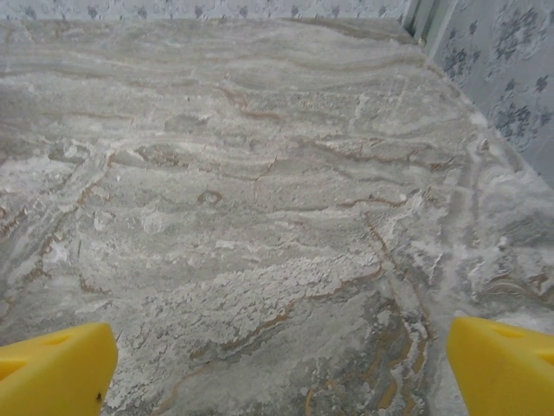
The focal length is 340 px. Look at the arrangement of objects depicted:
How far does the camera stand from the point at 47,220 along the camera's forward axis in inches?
7.52

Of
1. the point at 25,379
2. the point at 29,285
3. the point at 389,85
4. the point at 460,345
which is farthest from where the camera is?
the point at 389,85

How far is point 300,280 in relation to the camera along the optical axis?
0.18 metres

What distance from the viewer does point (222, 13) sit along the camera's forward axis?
39.9 cm

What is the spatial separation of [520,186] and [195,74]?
0.892 feet

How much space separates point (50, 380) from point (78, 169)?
17.9 cm

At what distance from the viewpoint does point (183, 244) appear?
0.613ft

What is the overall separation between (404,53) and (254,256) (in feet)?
0.95

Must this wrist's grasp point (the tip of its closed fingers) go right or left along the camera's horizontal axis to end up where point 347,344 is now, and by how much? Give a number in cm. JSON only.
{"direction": "right", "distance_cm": 3.1}

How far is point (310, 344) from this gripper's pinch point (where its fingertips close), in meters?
0.07

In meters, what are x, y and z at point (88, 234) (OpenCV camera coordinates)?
(-0.105, 0.014, 0.187)

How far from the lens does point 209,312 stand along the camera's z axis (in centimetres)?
16.4

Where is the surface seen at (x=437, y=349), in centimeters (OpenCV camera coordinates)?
(7.6, 6.7, 15.9)

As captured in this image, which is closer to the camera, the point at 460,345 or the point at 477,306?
the point at 460,345

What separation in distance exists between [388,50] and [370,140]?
15.7 centimetres

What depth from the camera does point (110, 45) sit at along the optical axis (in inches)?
12.65

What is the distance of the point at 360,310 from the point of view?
16.9cm

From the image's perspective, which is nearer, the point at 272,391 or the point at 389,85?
the point at 272,391

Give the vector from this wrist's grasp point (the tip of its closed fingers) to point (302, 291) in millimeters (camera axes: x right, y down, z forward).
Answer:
(11, 7, 80)

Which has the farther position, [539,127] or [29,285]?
[539,127]

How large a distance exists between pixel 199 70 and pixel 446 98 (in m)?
0.22

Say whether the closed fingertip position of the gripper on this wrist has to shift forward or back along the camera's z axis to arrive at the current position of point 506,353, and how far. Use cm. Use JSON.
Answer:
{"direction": "back", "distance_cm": 2.3}

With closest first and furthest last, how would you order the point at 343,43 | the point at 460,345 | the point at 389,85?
the point at 460,345 < the point at 389,85 < the point at 343,43

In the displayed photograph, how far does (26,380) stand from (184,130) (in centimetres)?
20.6

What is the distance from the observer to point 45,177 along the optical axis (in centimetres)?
21.1

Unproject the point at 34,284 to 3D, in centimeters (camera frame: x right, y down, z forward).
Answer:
(-12.2, 3.8, 16.7)

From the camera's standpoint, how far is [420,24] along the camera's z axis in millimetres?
424
